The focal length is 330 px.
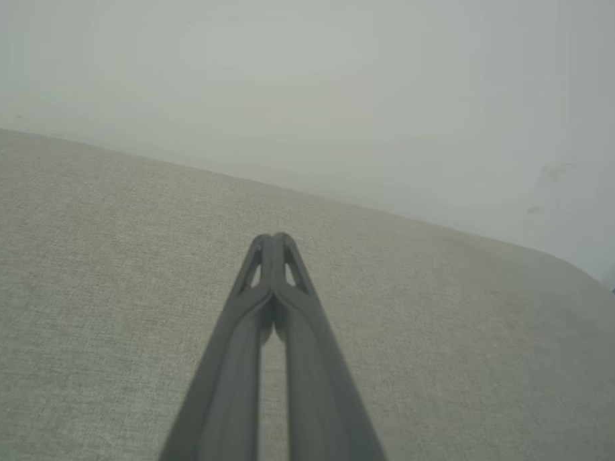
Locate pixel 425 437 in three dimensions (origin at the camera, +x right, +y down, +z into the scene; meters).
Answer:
(0.078, 0.137, 0.225)

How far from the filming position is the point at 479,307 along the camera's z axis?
1.202 feet

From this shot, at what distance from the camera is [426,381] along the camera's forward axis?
10.25 inches

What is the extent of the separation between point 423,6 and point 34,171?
617 millimetres

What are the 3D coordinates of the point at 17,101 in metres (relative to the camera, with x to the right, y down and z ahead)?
(-0.517, -0.230, 0.529)

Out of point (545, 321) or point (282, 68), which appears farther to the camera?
point (282, 68)

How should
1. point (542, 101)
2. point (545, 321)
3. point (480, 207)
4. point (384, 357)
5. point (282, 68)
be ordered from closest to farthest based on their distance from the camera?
point (384, 357), point (545, 321), point (282, 68), point (542, 101), point (480, 207)

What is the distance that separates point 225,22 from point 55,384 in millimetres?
545

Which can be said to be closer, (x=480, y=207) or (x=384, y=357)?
(x=384, y=357)

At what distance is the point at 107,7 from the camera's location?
0.47 m

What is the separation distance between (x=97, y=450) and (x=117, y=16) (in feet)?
1.94

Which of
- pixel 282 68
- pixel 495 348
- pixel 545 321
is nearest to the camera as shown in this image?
pixel 495 348

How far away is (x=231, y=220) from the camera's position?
0.35m

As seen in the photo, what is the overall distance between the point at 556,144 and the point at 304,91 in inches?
22.84

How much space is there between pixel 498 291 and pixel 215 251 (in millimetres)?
337

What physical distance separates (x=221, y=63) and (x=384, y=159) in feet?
1.21

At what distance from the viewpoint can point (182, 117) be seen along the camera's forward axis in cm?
58.3

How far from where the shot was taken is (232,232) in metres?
0.33

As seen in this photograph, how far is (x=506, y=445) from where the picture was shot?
0.24m

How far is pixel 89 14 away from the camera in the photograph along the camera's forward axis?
1.558ft

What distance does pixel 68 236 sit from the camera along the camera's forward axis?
0.25 metres

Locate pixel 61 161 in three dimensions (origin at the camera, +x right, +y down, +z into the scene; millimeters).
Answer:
(-282, -79, 351)

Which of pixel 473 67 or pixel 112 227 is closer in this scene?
pixel 112 227
